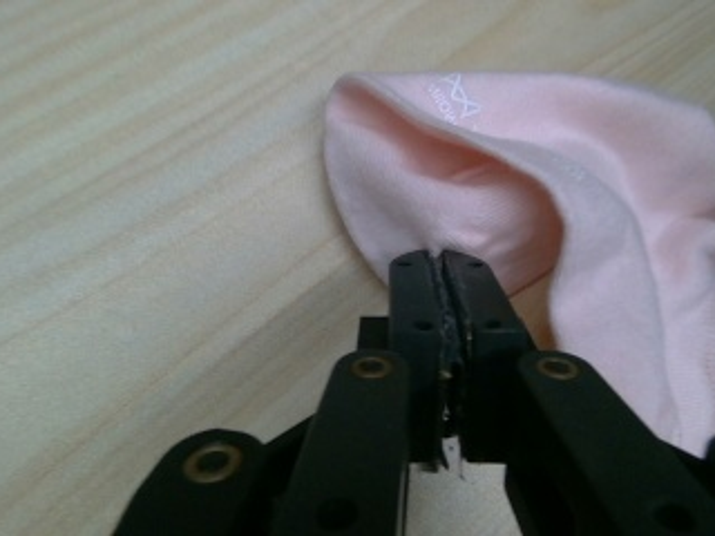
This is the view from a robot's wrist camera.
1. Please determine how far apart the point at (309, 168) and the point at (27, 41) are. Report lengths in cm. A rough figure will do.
It comes to 7 centimeters.
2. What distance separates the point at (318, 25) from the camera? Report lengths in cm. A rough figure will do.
Close to 13 centimeters.
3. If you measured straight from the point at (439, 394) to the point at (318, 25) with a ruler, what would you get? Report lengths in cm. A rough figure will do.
Estimated: 10 centimeters.
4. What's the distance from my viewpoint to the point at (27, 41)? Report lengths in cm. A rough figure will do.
It's 12 centimeters away.
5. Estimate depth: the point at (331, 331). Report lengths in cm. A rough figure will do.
Somewhere near 11 centimeters.
